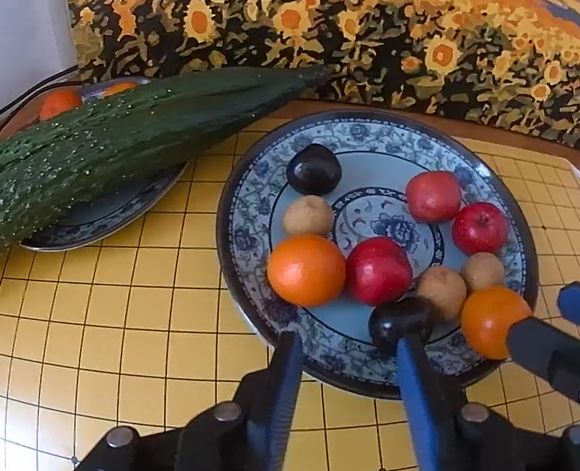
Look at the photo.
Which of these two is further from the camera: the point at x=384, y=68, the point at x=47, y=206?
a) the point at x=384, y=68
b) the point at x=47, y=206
a)
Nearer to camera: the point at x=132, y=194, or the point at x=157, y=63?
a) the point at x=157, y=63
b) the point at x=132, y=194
b)
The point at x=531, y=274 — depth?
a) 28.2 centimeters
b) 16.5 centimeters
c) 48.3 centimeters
b)
